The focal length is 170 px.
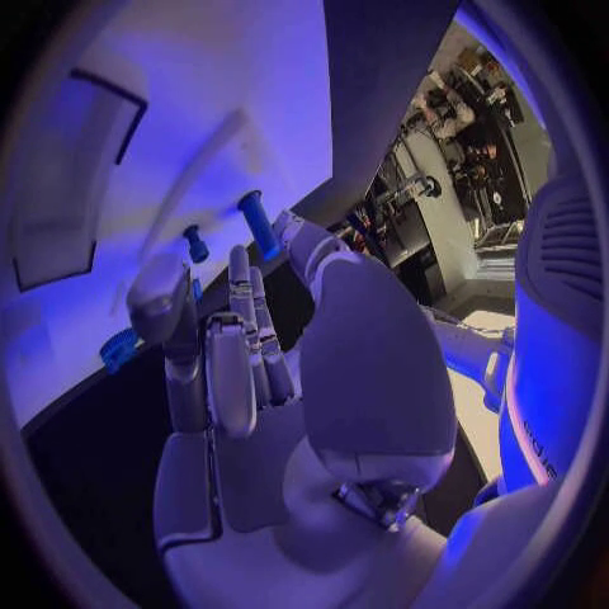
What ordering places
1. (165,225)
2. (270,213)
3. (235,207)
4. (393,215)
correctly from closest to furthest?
(165,225)
(235,207)
(270,213)
(393,215)

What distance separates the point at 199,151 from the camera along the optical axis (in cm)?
6.3

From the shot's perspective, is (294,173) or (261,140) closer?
(261,140)

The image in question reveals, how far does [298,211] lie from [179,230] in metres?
0.191

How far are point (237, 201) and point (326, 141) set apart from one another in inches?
3.48

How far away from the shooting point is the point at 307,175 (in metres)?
0.165

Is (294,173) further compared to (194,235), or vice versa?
(294,173)

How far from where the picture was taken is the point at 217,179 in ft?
0.286

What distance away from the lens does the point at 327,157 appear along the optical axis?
153 mm

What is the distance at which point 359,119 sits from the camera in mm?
114

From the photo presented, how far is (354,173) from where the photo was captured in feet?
0.777

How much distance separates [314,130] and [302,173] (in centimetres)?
5.2

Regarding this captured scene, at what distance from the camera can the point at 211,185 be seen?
3.45 inches

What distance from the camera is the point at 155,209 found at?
7.0cm

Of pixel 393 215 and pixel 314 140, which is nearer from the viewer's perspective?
pixel 314 140

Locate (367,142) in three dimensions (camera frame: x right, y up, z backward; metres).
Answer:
(0.081, 0.155, -0.161)

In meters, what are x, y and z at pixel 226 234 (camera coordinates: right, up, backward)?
(-0.074, 0.057, -0.159)

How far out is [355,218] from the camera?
573mm

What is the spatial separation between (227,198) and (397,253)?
4.712 feet

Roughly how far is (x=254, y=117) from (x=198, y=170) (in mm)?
37

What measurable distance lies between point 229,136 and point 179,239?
2.84 inches

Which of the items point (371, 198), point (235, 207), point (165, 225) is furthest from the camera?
point (371, 198)

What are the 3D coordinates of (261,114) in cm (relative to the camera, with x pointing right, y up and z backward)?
(-2.0, 8.1, -6.9)
